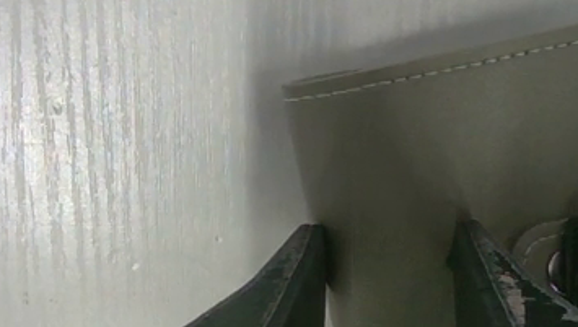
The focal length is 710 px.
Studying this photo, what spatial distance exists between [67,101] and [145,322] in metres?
0.049

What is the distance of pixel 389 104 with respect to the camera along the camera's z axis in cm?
13.8

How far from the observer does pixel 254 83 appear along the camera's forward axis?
0.145 meters

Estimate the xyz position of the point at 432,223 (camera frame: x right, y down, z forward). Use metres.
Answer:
(0.030, 0.012, 0.143)

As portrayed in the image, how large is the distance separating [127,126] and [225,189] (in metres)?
0.023

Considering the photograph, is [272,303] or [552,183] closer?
[272,303]

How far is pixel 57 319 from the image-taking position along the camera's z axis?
0.512 ft

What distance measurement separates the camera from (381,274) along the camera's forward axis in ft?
0.483

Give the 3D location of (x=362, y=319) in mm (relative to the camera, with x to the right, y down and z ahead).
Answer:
(16, 33, 150)

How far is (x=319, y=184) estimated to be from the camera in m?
0.145

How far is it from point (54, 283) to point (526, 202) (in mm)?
99

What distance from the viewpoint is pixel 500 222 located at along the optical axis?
0.143 metres

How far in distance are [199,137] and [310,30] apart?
1.23 inches

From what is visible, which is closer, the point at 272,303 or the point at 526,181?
the point at 272,303

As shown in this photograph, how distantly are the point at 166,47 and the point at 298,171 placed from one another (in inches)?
1.41

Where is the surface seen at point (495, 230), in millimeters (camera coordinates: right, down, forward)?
(43, 14, 143)

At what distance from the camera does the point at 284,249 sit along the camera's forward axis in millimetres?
128

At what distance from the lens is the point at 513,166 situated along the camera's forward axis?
140mm

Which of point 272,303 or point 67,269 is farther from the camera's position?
point 67,269

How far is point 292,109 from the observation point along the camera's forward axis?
14.2cm

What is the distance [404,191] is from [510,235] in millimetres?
25
